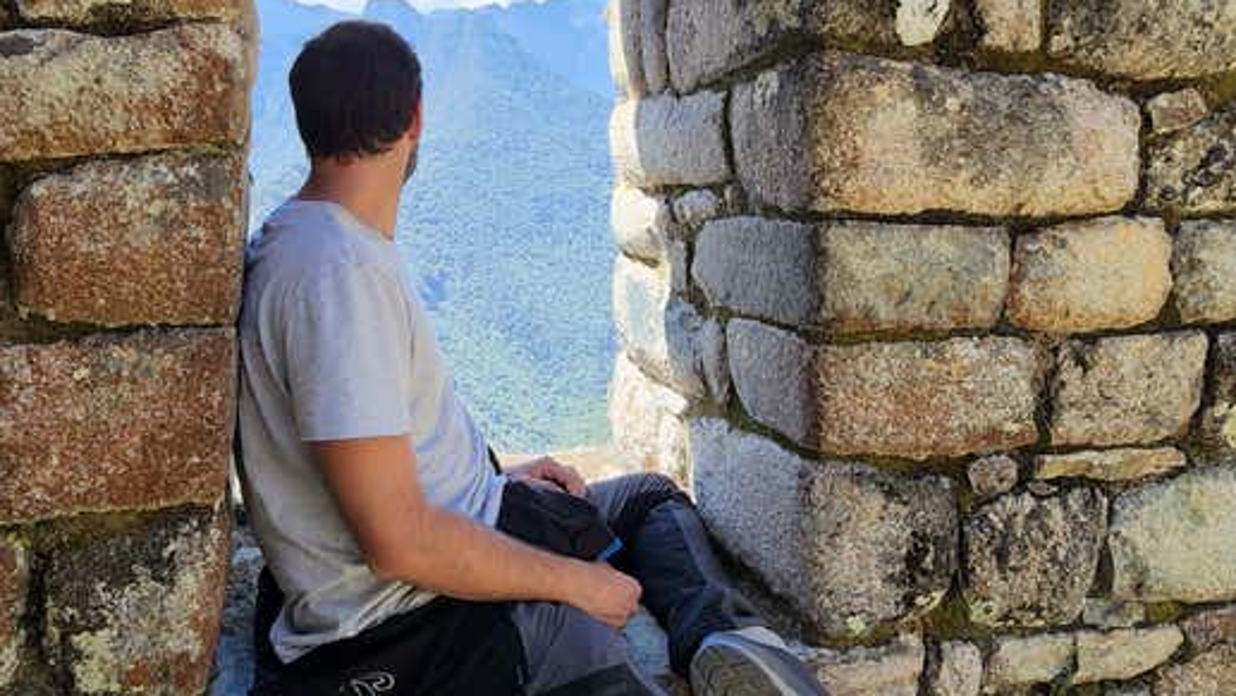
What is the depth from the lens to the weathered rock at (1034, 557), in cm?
190.3
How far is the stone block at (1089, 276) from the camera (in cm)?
188.4
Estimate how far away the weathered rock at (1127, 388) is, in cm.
191.9
